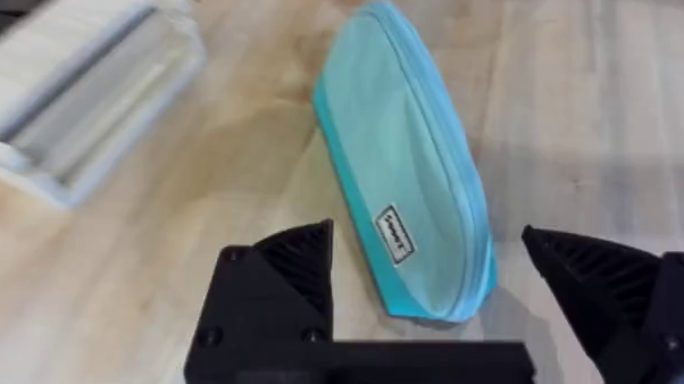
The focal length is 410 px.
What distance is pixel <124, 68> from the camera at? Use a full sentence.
Pixel <124, 68> lies at roughly 325 mm from the camera.
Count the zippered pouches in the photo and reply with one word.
One
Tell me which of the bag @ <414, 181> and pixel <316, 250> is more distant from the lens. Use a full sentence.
Of the bag @ <414, 181> and pixel <316, 250>, the one farther from the camera is the bag @ <414, 181>.
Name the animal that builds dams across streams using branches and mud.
The beaver
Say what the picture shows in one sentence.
A light blue zippered pouch stands on a wooden surface between the black fingers of a gripper.
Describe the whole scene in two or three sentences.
A light blue pouch with a teal base and a small white label is on a light brown wooden surface. The black fingers of a gripper reach in from the bottom and right edges of the view. A blurry white object with a see-through-looking panel is at the upper left.
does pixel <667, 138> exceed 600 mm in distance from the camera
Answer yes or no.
No
